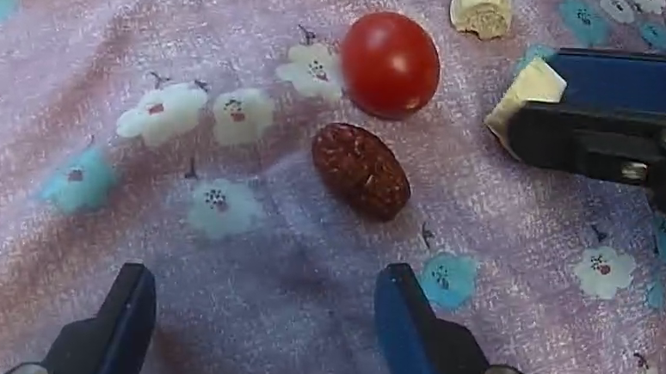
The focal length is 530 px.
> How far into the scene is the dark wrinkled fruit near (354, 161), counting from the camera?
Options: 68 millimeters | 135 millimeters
135 millimeters
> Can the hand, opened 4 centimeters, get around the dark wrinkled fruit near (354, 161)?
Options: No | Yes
Yes
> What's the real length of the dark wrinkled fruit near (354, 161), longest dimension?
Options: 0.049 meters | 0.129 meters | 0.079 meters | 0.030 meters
0.030 meters
